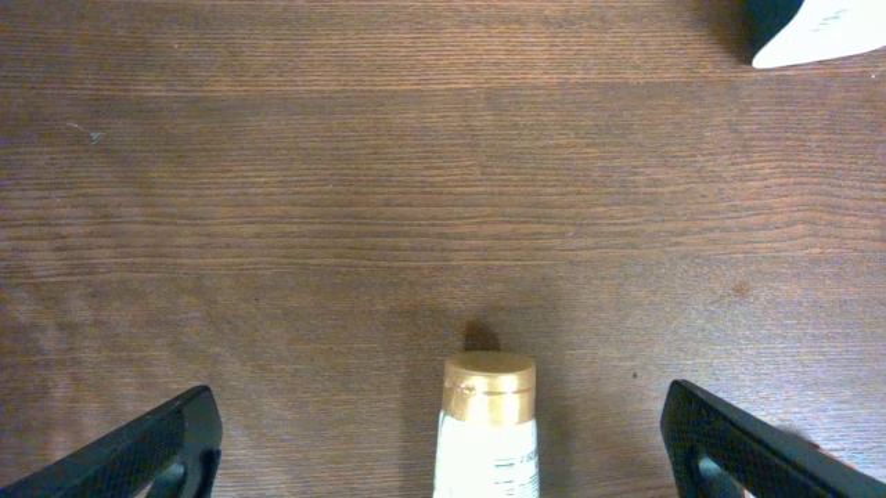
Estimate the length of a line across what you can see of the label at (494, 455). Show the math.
Real size ≈ 5.0 cm
Endpoints: (436, 455), (536, 455)
Size in the image = 536 - 436 = 100 px
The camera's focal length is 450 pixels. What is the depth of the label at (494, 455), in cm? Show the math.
Depth = focal length * real size / size in the image = 450 * 5.0 / 100 = 22.5 cm
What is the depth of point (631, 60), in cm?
26.6
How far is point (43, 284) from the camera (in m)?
0.258
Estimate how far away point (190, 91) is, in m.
0.262
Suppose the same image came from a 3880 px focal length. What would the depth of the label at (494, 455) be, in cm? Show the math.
Depth = focal length * real size / size in the image = 3880 * 5.0 / 100 = 194.0 cm
